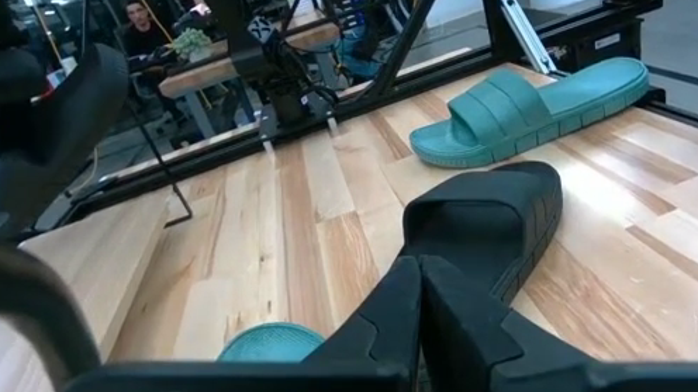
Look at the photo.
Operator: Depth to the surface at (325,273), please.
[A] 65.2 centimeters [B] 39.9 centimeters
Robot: [B] 39.9 centimeters
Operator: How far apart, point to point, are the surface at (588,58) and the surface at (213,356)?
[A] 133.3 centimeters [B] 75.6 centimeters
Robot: [B] 75.6 centimeters
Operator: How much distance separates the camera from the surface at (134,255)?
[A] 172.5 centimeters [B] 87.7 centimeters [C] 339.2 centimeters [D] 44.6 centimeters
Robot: [D] 44.6 centimeters
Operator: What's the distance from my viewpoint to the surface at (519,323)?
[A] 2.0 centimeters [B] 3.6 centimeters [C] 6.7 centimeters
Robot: [C] 6.7 centimeters
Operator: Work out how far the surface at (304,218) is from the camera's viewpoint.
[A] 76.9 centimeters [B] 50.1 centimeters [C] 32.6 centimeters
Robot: [B] 50.1 centimeters
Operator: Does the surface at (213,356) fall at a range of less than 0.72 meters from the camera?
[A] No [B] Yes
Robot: [B] Yes
